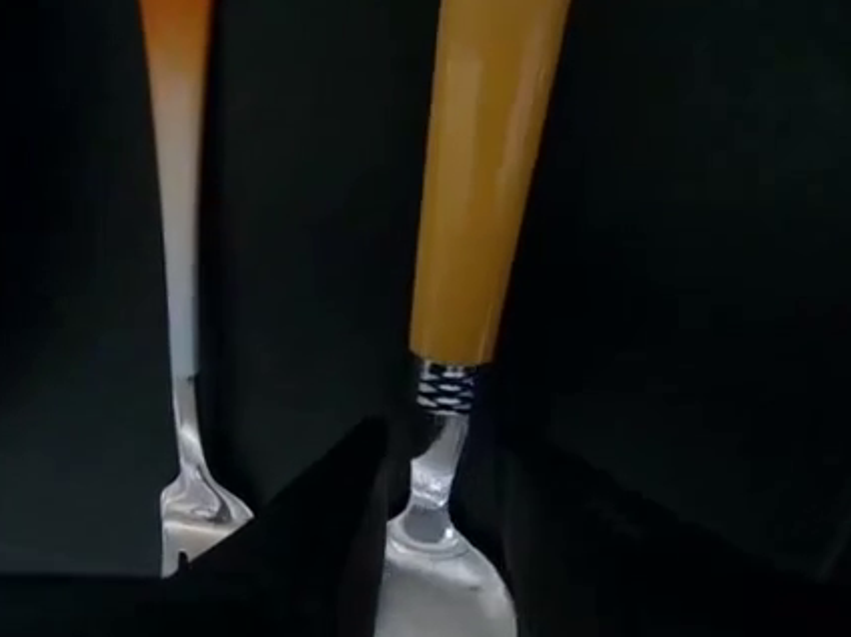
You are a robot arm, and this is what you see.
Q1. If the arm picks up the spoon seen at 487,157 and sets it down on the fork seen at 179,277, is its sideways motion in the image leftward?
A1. yes

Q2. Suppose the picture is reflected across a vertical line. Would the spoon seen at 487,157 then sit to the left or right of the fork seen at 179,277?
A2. left

